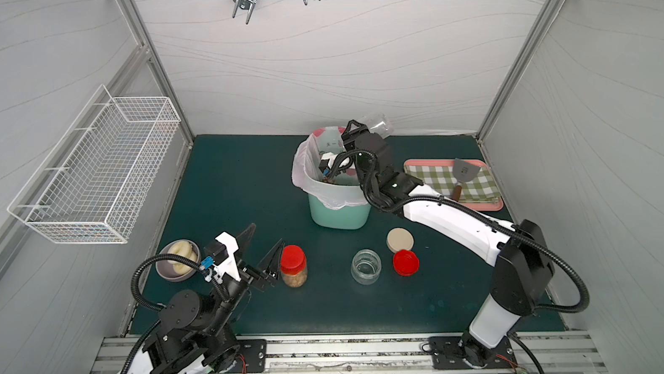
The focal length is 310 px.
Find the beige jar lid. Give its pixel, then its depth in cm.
(399, 238), 94.2 cm
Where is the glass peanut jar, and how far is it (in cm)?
(366, 264), 90.4 cm
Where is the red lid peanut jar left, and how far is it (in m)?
(293, 266), 0.773 m
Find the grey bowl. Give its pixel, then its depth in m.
(166, 270), 0.854 m
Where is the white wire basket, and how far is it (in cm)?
(101, 180), 70.2 cm
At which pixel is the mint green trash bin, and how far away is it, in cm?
(356, 216), 93.3 cm
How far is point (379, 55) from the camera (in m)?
1.010
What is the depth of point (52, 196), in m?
0.598
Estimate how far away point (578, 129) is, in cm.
81.6
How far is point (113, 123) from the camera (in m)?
0.773
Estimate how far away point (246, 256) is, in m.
0.653
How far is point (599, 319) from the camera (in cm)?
75.6
